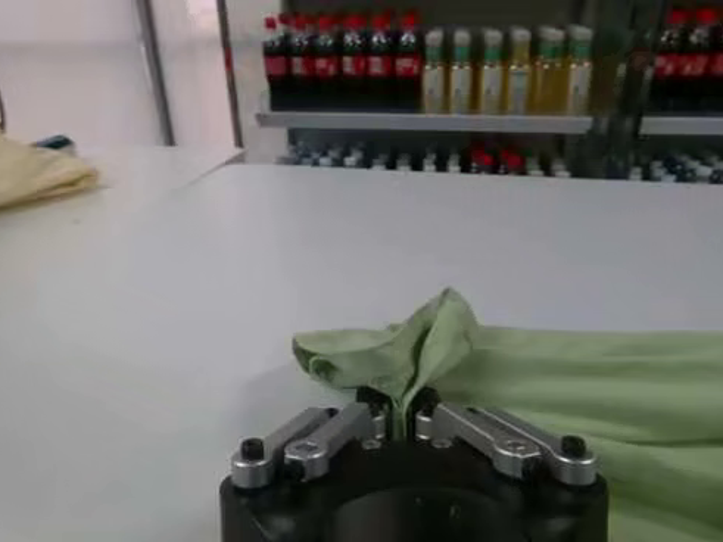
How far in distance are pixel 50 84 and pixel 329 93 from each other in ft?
4.179

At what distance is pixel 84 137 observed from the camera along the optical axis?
1.976 meters

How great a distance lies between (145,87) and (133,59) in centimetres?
10.9

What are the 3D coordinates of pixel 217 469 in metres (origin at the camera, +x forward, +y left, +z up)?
(0.195, 0.058, -0.080)

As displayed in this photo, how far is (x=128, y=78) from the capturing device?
6.468 ft

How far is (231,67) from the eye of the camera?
124.6 cm

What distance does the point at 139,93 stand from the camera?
2005 millimetres

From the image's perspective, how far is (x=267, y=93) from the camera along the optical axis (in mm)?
1314

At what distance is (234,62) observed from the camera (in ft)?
4.150

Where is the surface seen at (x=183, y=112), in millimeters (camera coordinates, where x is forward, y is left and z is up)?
(2123, 776, 689)

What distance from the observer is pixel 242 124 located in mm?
1340

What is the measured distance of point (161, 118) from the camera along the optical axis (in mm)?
2059

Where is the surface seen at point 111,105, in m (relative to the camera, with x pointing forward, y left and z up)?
(1.977, 1.015, 0.671)

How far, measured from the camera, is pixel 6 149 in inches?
19.13
